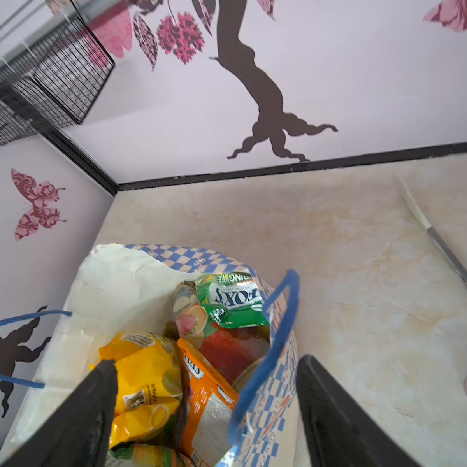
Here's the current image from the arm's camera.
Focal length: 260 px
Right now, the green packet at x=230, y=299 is 273 mm from the gripper tips.
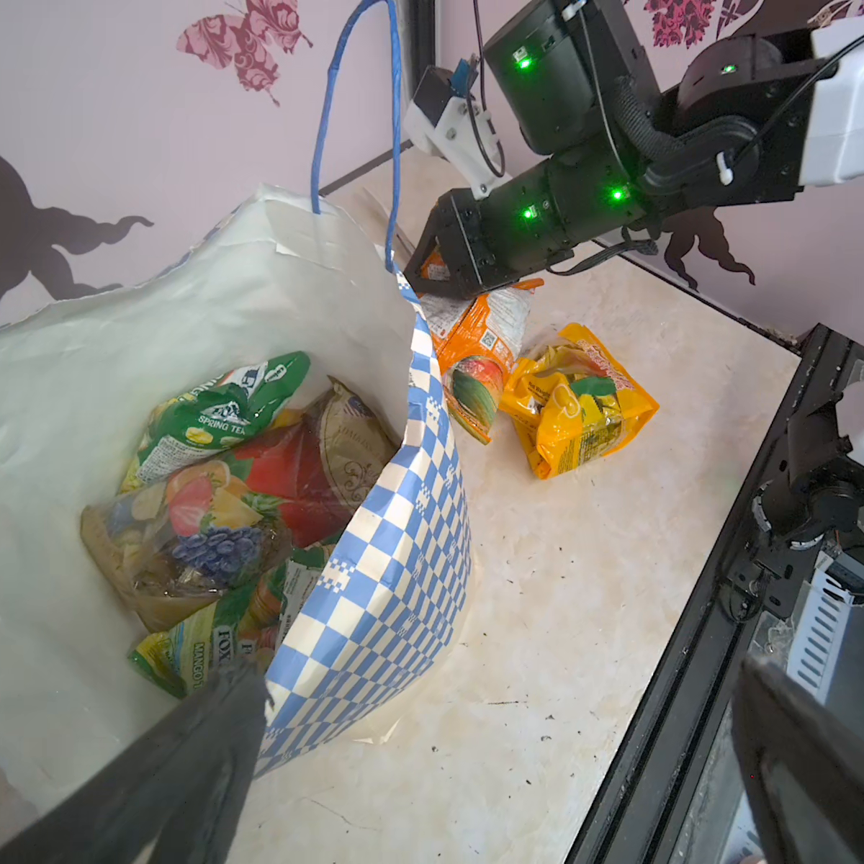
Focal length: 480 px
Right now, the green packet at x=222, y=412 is 336 mm from the gripper tips.
